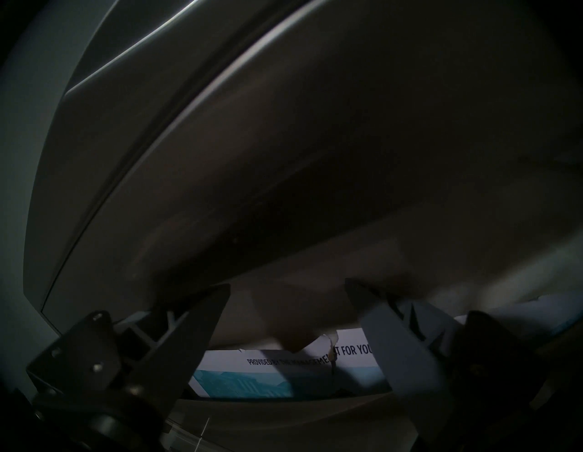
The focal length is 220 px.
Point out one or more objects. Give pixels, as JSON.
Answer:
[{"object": "printed cardboard box", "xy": [283, 363]}]

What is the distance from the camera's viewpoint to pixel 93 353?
0.156ft

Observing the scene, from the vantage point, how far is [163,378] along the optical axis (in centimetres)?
6.7

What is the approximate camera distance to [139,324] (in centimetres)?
6.7

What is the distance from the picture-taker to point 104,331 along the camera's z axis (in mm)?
54
